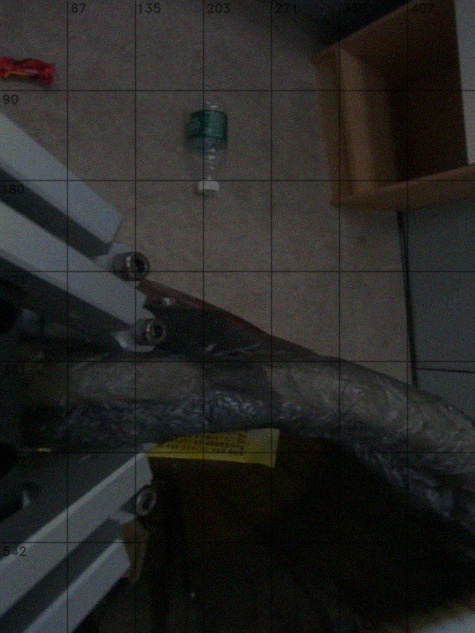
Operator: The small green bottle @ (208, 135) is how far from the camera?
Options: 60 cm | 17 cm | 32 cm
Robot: 60 cm
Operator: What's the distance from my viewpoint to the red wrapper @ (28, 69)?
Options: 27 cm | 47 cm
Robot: 47 cm
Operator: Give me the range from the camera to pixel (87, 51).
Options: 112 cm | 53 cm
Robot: 53 cm
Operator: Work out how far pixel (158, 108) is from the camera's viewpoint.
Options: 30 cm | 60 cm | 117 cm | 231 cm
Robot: 60 cm
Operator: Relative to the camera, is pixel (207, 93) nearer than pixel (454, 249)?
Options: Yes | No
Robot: Yes
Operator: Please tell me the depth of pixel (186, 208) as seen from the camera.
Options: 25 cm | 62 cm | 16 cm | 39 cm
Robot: 62 cm
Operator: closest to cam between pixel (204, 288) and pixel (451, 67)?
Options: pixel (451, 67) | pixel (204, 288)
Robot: pixel (204, 288)
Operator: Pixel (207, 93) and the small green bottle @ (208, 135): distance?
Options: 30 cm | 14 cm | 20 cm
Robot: 14 cm
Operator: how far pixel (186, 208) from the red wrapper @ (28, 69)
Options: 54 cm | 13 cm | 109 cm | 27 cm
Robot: 27 cm
